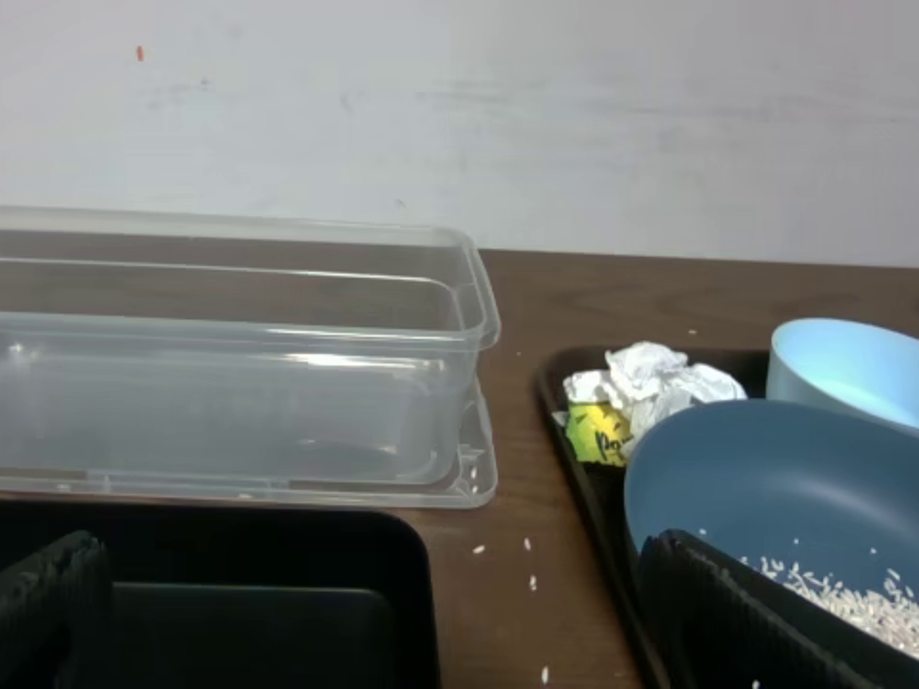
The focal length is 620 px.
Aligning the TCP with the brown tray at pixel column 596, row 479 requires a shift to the right.
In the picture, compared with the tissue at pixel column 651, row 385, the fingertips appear lower.
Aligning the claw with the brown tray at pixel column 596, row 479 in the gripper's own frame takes 4.7 inches to the right and 5.5 inches down.
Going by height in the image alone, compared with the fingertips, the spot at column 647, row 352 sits higher.
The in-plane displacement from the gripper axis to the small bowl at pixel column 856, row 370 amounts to 12.4 inches to the right and 4.7 inches down.
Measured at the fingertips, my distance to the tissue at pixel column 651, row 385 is 12.5 inches.
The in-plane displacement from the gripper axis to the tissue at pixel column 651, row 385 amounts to 6.5 inches to the right and 4.4 inches down.
